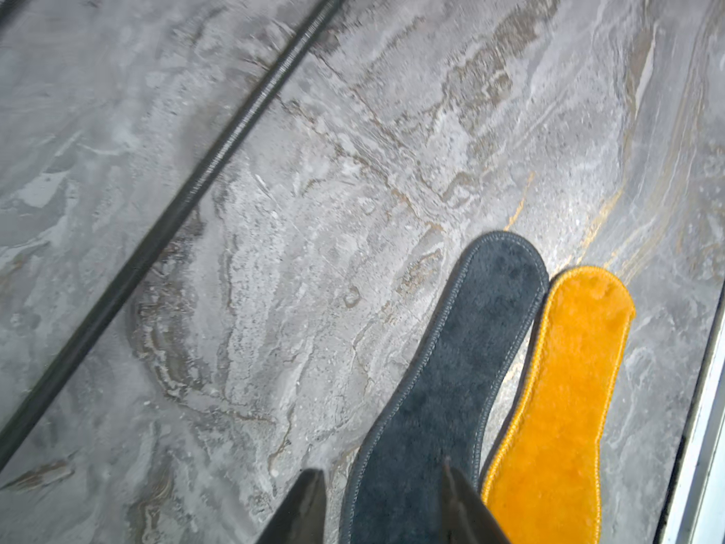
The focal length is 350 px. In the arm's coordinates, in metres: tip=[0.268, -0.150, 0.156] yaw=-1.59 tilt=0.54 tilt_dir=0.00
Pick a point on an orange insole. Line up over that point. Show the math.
Orange insole: at (541, 495)
Going straight down, the gripper lands at: (387, 386)
Error right in the image ~ 0.103 m
Error up in the image ~ -0.067 m
Image right, in the arm's axes = (cos(yaw), sin(yaw)) = (cos(-1.59), sin(-1.59)) = (-0.019, -1.000)
Image up, in the arm's axes = (-sin(yaw), cos(yaw)) = (1.000, -0.019)
Move = error right * image right + error up * image up = 0.103 * (-0.019, -1.000) + (-0.067) * (1.000, -0.019) = (-0.069, -0.102) m
Goal = tip + move = (0.268, -0.150) + (-0.069, -0.102) = (0.199, -0.252) m
Length of the move = sqrt((-0.069)**2 + (-0.102)**2) = 0.123 m
Lined up before moving (within 0.02 m)? 0.123 >= 0.02, so no
